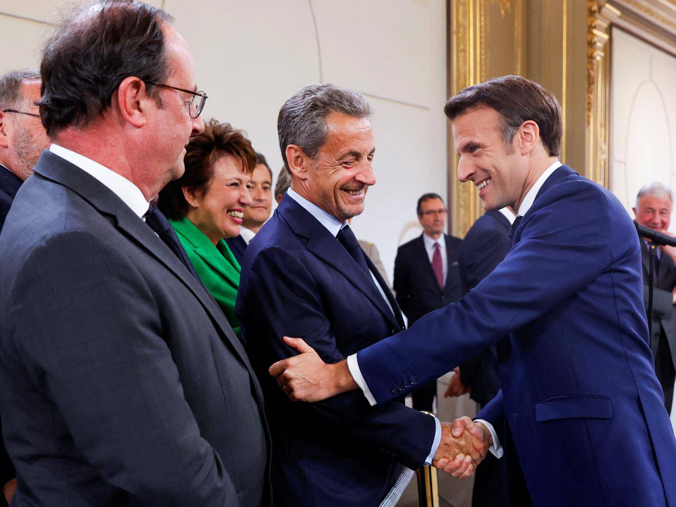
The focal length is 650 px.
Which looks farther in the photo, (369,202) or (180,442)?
(369,202)

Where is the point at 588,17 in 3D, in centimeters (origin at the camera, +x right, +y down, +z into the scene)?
(246, -232, 642)

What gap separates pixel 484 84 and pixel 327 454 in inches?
39.9

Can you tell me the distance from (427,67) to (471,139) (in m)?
4.37

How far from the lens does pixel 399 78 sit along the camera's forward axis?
5.60 metres

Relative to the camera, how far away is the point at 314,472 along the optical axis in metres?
1.46

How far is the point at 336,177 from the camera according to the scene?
157 cm

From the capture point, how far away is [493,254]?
3.08 meters

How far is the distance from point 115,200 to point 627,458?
1.17 metres

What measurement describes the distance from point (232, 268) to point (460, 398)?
199 cm

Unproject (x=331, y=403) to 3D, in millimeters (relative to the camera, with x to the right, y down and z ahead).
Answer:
(-14, 334, 1451)

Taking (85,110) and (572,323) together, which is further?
(572,323)

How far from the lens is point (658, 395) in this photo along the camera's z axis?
1.47m

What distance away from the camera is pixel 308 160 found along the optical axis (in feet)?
5.21

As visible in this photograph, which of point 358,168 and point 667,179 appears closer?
point 358,168

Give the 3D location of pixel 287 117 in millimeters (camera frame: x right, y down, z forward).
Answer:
(-126, -339, 1615)

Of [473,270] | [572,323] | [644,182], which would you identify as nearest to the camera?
[572,323]

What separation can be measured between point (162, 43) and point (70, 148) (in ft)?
0.73

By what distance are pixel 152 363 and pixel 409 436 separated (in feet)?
2.63

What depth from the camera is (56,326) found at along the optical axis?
32.0 inches

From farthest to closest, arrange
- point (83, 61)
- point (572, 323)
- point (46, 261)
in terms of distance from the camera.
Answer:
point (572, 323) > point (83, 61) > point (46, 261)

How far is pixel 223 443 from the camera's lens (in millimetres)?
1034

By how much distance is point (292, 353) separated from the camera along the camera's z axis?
56.5 inches
